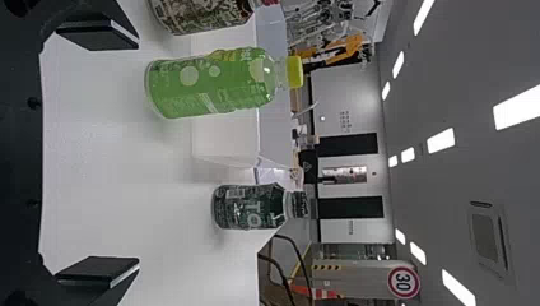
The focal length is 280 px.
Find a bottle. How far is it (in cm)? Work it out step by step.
Pixel: (227, 80)
Edge pixels: (146, 90), (302, 72)
Size in the image = √((302 - 146)² + (90 - 72)²) = 157 px
Physical size ≈ 15.4 cm
Distance from the camera = focal length × physical size / size in the image = 280 × 15.4 / 157 = 27.5 cm
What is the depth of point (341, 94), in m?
9.621
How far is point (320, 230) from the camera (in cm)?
964.0
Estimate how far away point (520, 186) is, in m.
2.798
